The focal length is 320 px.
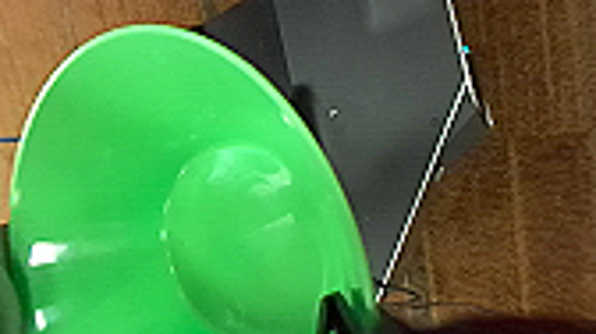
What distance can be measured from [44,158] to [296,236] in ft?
0.450

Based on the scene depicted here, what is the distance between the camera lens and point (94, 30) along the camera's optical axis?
107.2 cm

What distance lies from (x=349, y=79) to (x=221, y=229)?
347 millimetres

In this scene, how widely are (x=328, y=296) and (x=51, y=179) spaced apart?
0.519ft

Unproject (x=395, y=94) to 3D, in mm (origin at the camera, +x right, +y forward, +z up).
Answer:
(131, 428, 97)

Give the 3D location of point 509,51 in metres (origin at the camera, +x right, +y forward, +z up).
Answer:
(0.393, 0.594, 0.214)

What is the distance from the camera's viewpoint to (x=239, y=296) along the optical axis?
0.557 feet

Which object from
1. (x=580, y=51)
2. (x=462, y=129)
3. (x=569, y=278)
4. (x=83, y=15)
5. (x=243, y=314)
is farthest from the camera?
(x=83, y=15)

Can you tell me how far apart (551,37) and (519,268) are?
17.62 inches

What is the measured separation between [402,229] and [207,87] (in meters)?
0.362

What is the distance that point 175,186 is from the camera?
0.188 m

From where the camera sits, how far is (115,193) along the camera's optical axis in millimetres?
183

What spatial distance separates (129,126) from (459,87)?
36.7cm

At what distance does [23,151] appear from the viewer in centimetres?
16.2

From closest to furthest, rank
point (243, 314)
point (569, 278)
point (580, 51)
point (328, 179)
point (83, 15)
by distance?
point (328, 179) → point (243, 314) → point (580, 51) → point (569, 278) → point (83, 15)

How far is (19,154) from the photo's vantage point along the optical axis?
0.163 meters

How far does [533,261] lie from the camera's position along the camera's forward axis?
64.5cm

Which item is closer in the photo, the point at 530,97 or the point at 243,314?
the point at 243,314

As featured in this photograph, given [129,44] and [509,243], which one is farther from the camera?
[509,243]

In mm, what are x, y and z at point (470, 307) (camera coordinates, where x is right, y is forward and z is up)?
(387, 716, -315)

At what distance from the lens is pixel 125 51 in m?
0.139

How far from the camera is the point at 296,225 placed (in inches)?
6.12

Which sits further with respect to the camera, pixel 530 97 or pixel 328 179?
pixel 530 97
